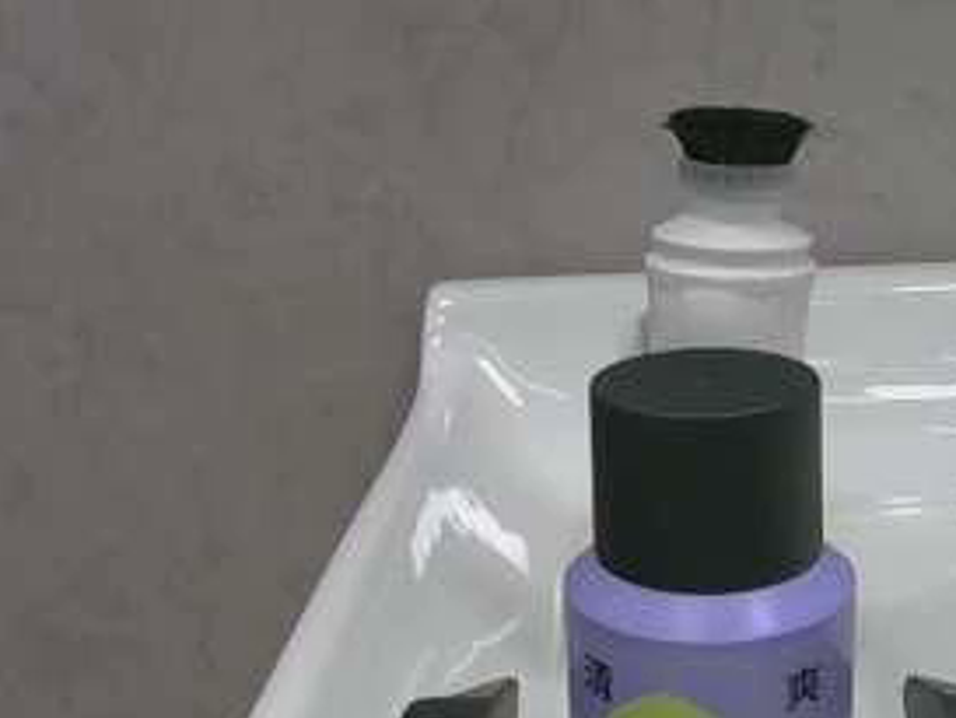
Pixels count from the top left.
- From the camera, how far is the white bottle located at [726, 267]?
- approximately 302 mm
